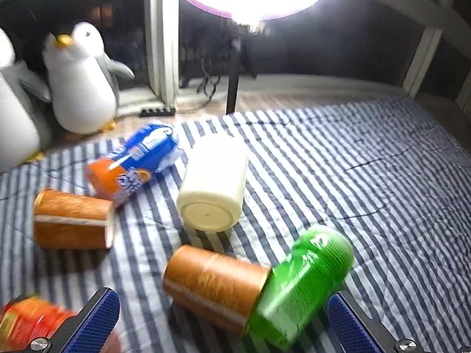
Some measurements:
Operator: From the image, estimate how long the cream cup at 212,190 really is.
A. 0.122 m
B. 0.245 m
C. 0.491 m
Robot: A
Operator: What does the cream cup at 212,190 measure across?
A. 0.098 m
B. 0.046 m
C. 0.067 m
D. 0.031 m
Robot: C
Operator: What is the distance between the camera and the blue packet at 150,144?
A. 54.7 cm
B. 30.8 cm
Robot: B
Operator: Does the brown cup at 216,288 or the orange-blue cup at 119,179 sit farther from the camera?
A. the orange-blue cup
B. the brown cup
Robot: A
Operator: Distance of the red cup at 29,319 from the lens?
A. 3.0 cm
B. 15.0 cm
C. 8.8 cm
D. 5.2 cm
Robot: B
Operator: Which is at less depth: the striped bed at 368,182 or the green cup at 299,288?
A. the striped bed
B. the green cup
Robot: B
